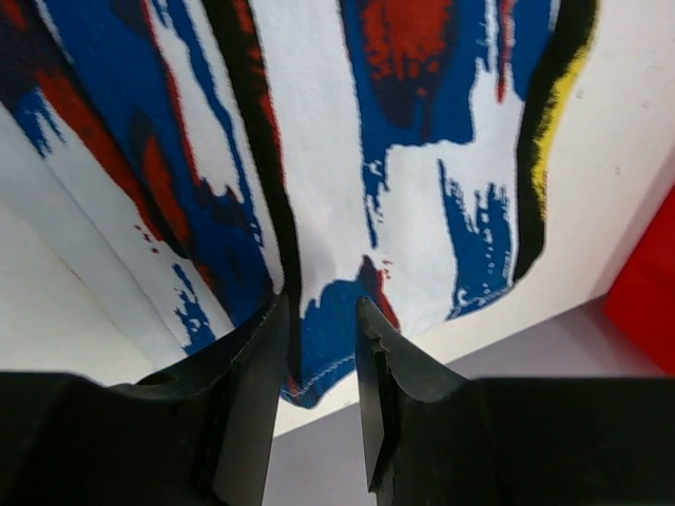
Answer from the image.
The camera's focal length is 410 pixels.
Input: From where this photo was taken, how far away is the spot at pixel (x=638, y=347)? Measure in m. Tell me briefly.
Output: Approximately 0.305 m.
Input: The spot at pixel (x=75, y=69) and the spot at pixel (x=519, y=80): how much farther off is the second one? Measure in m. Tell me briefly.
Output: 0.047 m, approximately.
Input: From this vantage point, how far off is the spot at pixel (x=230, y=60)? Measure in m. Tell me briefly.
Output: 0.105 m.
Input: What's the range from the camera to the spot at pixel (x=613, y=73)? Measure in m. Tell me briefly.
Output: Around 0.169 m.
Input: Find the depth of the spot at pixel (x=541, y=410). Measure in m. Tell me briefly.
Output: Roughly 0.032 m from the viewpoint.
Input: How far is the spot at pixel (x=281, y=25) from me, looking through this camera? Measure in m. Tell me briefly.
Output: About 0.104 m from the camera.
